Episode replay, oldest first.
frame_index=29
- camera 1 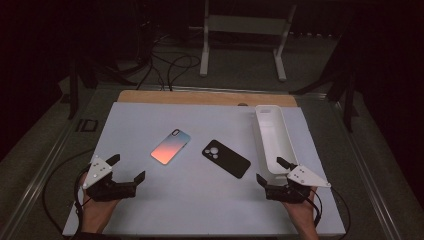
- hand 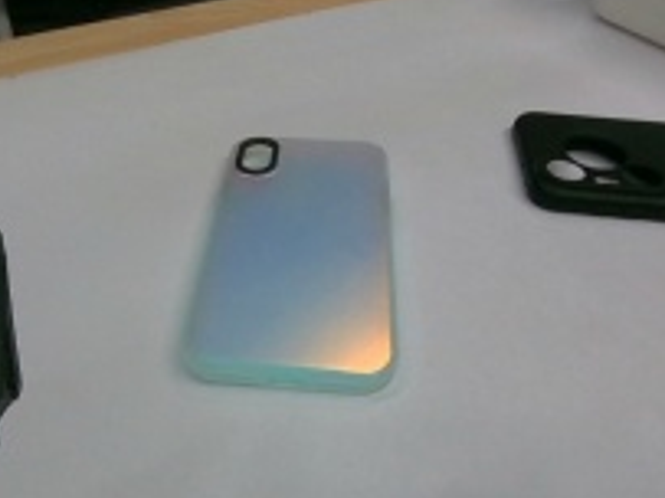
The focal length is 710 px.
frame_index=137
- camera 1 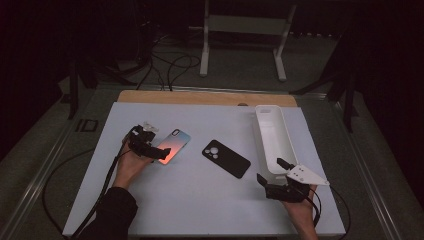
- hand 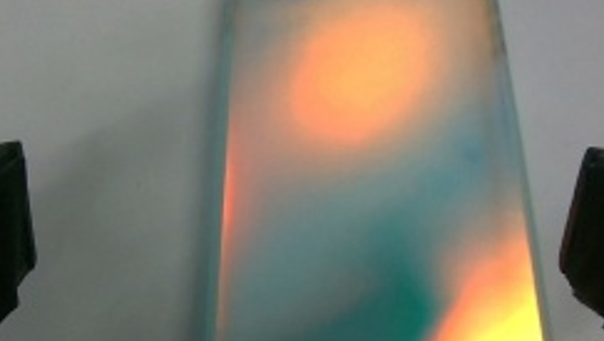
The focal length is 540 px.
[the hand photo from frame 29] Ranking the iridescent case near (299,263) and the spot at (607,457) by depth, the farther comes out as the iridescent case near (299,263).
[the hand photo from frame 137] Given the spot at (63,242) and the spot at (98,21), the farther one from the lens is the spot at (98,21).
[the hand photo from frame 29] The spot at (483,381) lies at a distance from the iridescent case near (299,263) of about 3.2 inches.
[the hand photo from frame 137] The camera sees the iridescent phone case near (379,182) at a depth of 5.4 inches.
